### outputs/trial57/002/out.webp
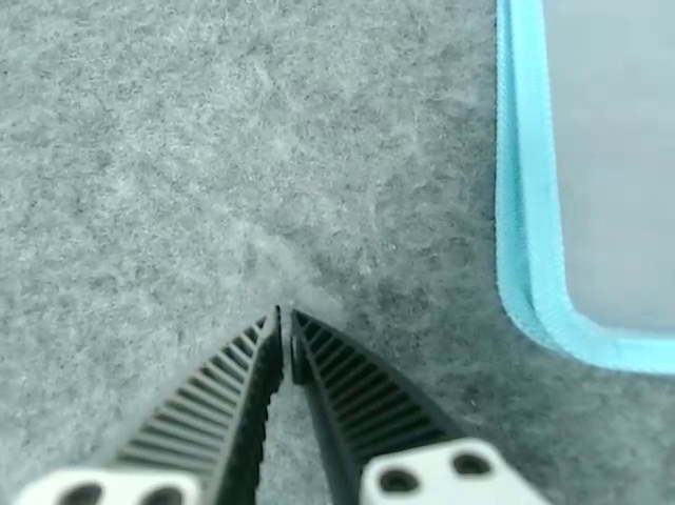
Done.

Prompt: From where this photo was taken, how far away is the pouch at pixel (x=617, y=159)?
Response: Looks like 0.167m.

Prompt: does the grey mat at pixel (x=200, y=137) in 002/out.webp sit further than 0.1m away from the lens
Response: Yes

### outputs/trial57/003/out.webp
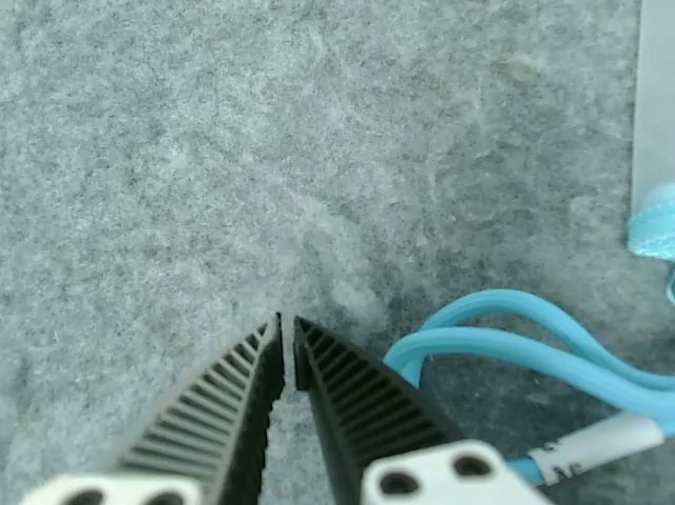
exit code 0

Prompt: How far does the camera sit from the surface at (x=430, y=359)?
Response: Roughly 0.145m from the viewpoint.

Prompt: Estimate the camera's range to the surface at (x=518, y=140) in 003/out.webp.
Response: Maybe 0.161m.

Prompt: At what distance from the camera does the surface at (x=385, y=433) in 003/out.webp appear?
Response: About 0.083m.

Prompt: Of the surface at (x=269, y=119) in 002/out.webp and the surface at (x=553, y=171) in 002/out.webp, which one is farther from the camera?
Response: That's the surface at (x=269, y=119) in 002/out.webp.

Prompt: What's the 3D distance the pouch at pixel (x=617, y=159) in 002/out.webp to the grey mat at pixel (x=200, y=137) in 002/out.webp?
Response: ~0.151m

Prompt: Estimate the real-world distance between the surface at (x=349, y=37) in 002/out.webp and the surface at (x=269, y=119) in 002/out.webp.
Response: I get 0.049m.

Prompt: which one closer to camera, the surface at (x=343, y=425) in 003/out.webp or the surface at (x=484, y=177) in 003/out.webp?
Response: The surface at (x=343, y=425) in 003/out.webp.

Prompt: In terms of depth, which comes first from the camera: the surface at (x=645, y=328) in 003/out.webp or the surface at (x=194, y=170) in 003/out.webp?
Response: The surface at (x=645, y=328) in 003/out.webp is closest.

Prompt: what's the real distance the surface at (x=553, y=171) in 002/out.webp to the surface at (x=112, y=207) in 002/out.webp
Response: About 0.152m apart.

